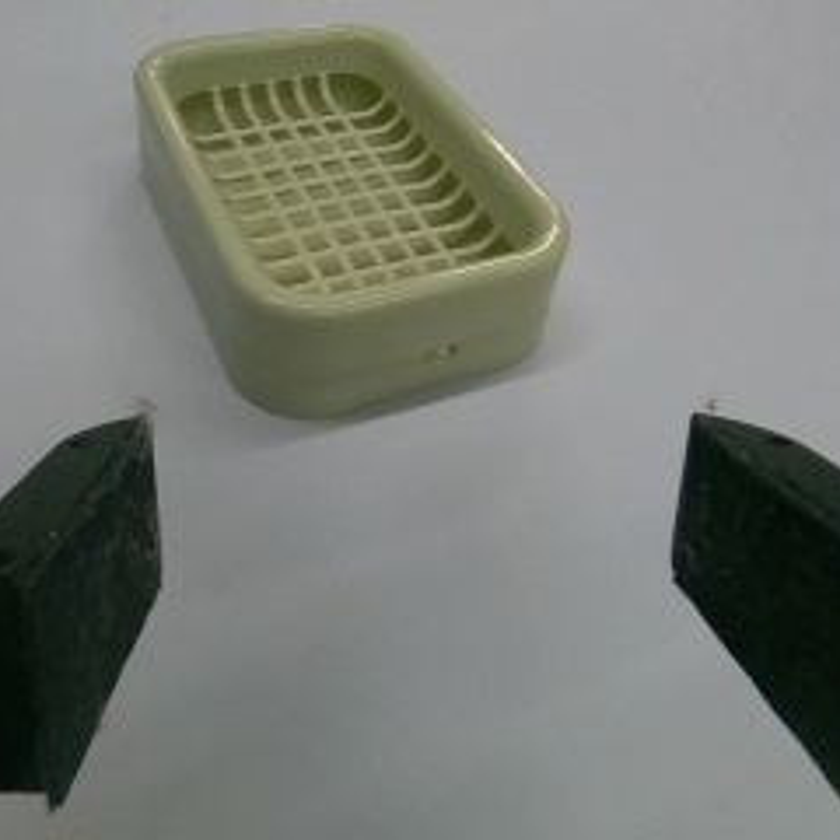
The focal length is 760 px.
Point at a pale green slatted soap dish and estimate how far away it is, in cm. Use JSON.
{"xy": [369, 232], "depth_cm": 20.4}
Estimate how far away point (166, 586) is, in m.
0.152
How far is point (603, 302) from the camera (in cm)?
21.6
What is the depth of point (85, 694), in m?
0.077
